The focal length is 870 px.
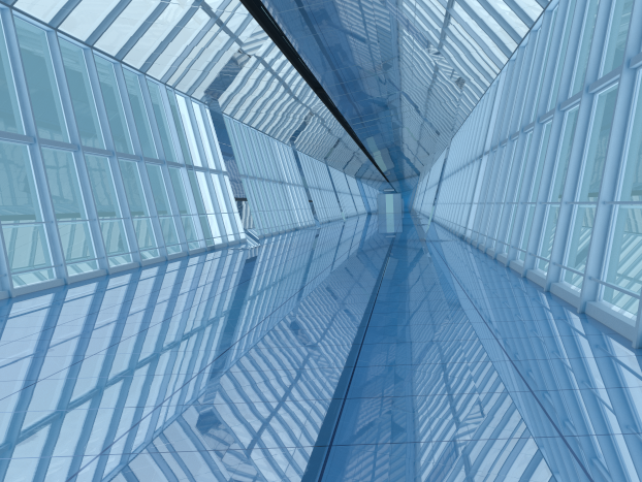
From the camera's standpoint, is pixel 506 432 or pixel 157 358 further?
pixel 157 358

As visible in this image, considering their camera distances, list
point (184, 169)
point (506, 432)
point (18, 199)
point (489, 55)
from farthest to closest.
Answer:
point (18, 199), point (184, 169), point (489, 55), point (506, 432)

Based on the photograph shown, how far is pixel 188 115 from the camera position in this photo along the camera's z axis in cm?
2535

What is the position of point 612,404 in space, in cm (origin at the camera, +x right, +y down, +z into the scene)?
(146, 78, 478)

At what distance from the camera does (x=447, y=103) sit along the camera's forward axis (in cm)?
2987

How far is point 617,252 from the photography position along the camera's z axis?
1992cm

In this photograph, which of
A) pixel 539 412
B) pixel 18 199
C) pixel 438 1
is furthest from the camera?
pixel 18 199

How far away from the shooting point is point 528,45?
18044 millimetres

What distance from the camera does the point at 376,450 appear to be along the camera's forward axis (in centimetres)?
421

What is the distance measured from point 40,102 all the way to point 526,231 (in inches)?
814

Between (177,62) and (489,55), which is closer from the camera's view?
(177,62)

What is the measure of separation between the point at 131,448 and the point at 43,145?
1175 cm

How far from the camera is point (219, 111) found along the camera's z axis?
26860 mm

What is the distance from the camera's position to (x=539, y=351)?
21.1 ft

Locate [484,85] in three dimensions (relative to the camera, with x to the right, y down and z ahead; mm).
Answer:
(4579, -4166, 24543)

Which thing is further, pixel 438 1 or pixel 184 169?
pixel 184 169

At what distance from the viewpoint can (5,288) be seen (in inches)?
511

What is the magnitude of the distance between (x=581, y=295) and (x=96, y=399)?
4510 mm

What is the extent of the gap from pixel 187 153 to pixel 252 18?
30.6 m

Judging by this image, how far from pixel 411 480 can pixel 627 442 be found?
3.28 feet

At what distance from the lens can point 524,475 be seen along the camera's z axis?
3.72m

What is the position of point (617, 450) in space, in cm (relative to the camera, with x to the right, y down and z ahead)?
(122, 82, 397)

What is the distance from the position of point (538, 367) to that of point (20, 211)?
29.3m
